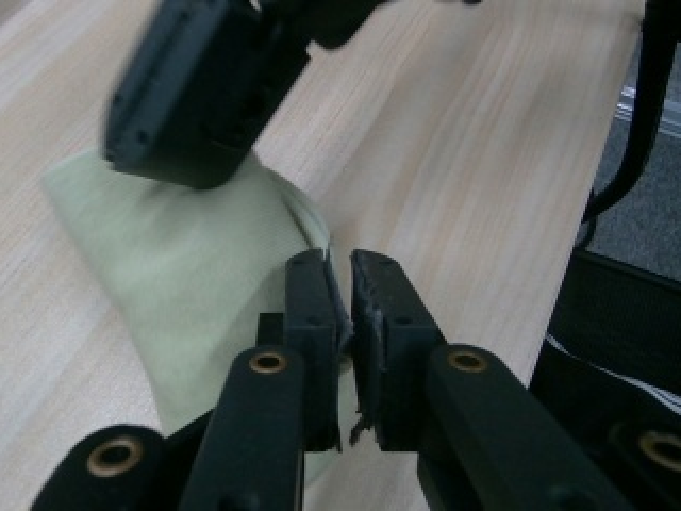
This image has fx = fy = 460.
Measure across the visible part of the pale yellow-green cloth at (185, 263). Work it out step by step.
Physical size ≈ 5.1 cm
Edges: (113, 299), (310, 203)
Apparent size = √((310 - 113)² + (299 - 203)²) = 219 px
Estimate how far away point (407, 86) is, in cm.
17.0
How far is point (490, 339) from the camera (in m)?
0.130
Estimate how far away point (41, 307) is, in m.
0.132
